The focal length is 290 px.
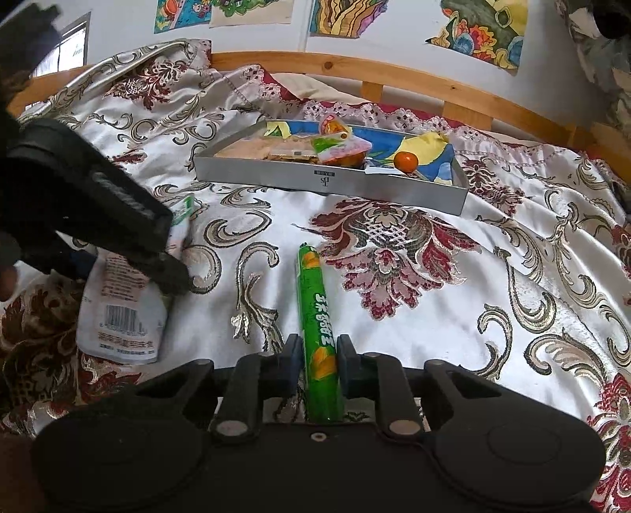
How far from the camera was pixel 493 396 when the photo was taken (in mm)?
67

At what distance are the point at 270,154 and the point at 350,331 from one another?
0.27 metres

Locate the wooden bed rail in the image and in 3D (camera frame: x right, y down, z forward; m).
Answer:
[454, 93], at (0.293, -0.389, 0.506)

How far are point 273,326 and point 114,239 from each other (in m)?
0.10

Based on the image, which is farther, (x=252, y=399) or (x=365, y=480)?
(x=252, y=399)

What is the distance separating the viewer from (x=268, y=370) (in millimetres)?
96

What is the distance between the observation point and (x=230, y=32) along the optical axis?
23.23 inches

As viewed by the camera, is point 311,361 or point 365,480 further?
point 311,361

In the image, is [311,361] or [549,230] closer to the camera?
[311,361]

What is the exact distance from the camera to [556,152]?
1.257ft

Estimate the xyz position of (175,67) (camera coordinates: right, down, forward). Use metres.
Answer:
(-0.293, -0.418, 0.440)

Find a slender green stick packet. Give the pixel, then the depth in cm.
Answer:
[318, 316], 14.7 cm

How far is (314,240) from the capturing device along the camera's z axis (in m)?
0.24

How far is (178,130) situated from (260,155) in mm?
164

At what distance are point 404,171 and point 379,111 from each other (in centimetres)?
21.7

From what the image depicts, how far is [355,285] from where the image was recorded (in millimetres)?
206

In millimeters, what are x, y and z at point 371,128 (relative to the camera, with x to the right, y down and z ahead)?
(97, -269, 499)

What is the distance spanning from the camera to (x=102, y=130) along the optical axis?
0.34 m

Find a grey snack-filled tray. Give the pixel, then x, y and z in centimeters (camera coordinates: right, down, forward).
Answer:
[331, 182], at (1.5, -10.4, 32.8)

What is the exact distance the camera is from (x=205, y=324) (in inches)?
6.67
